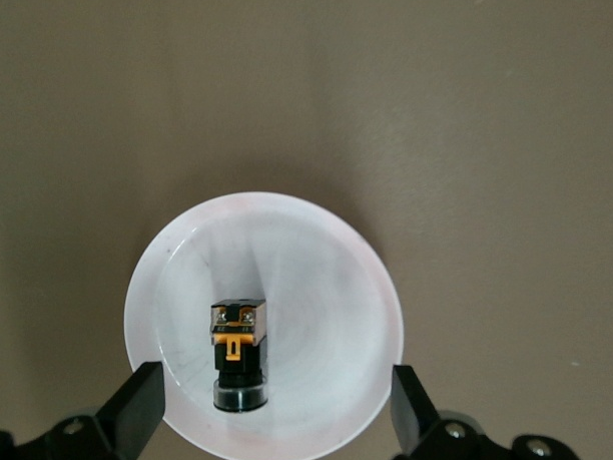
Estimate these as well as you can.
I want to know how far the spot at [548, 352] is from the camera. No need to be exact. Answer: 25 cm
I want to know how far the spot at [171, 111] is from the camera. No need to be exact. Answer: 26 cm
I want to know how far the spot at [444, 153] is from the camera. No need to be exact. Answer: 25 cm
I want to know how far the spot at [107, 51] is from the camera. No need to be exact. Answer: 26 cm
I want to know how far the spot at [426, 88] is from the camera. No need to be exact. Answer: 24 cm
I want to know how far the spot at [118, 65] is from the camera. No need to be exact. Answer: 26 cm
